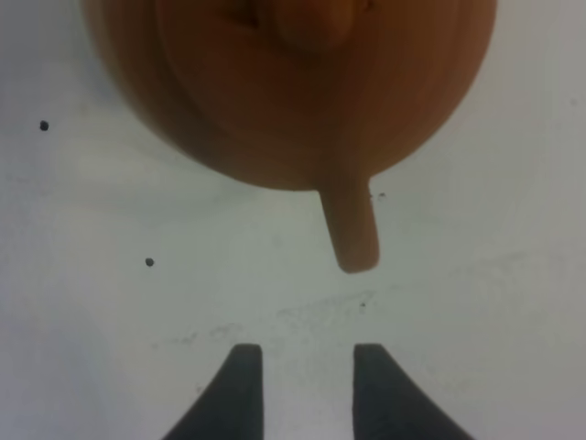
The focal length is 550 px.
teapot visible ... true
